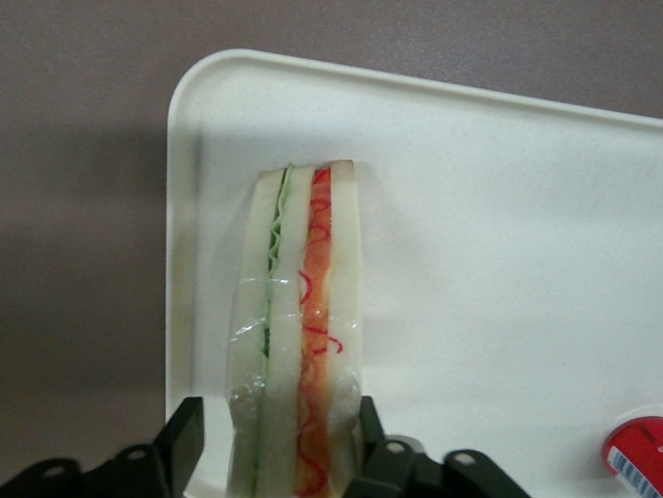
Q1. Locate a beige tray and estimate the distance from the camera (metres).
A1. (498, 259), 0.211 meters

Q2. distance the point at (335, 476) and the sandwich at (301, 310)
A2. 0.054 meters

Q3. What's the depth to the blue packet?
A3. No blue packet in view

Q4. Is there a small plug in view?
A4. No

Q5. Out of the point at (467, 462) and the point at (428, 354), which one is the farther away?
A5. The point at (428, 354)

